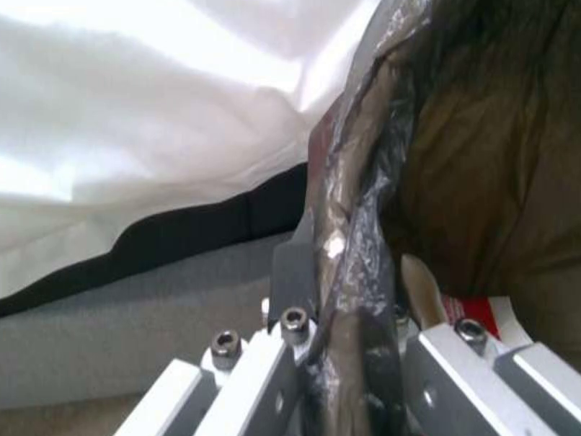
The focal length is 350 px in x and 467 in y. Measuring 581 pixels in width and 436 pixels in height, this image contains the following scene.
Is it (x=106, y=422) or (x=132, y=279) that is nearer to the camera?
(x=132, y=279)

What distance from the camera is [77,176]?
0.237 meters

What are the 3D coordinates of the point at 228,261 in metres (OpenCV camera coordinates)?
(-0.072, 0.038, 0.410)

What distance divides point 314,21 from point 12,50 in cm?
17.2

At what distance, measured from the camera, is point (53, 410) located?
49.1 centimetres

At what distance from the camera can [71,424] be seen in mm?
483

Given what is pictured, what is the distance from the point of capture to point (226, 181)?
11.77 inches

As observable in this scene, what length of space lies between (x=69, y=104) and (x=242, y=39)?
0.354ft

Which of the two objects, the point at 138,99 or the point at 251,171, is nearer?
the point at 138,99

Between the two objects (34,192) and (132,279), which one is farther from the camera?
(132,279)

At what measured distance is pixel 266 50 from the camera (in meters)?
0.228

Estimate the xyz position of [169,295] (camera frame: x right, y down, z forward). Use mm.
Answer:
(-140, 67, 407)

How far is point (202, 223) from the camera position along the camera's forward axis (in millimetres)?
378

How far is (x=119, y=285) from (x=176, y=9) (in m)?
0.278

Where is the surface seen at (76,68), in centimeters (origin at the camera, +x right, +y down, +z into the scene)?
(-12.2, -6.4, 20.0)

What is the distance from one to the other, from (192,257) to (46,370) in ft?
0.767

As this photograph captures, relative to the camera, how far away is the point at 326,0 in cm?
22.5

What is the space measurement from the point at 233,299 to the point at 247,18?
0.876 ft

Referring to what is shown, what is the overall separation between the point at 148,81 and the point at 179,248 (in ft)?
0.652

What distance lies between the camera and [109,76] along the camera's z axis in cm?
20.8

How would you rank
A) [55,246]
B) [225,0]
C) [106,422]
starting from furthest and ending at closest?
[106,422] > [55,246] > [225,0]

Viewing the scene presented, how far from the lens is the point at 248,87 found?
0.774ft

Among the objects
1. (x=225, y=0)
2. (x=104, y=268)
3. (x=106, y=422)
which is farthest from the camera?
(x=106, y=422)
